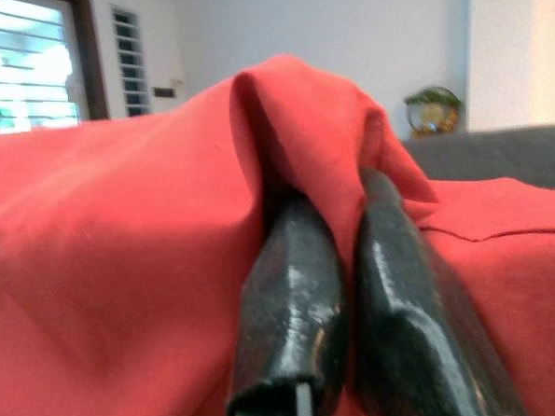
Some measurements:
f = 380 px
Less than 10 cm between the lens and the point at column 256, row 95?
yes

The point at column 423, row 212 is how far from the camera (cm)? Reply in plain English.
Approximately 9.3 cm.

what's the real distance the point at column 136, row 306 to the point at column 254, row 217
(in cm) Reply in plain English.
Roughly 3.4 cm in a straight line.

